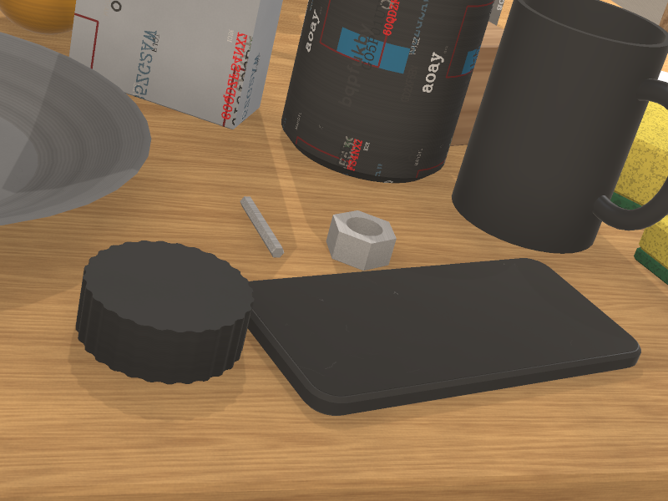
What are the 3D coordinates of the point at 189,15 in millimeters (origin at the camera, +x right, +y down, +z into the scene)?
(-71, -117, 552)

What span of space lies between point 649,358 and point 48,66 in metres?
0.31

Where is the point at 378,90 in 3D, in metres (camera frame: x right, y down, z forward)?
(0.021, -0.076, 0.527)

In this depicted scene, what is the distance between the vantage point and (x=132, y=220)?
1.518ft

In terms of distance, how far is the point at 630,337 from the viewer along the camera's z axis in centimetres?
45.8

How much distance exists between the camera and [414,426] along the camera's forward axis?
383mm

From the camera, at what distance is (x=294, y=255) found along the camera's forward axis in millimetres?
469

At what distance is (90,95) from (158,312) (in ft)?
0.60

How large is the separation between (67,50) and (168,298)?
28.3cm

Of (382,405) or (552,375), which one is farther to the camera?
(552,375)

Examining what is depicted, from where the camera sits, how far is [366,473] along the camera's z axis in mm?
354

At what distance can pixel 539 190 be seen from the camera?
51.5 centimetres

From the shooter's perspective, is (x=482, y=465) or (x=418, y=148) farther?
(x=418, y=148)

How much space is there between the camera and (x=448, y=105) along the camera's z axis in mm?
545

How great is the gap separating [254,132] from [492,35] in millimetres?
148

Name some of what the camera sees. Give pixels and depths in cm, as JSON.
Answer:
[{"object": "nut", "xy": [361, 240], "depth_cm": 46.6}]

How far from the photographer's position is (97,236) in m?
0.45

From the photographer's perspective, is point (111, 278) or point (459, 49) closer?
point (111, 278)
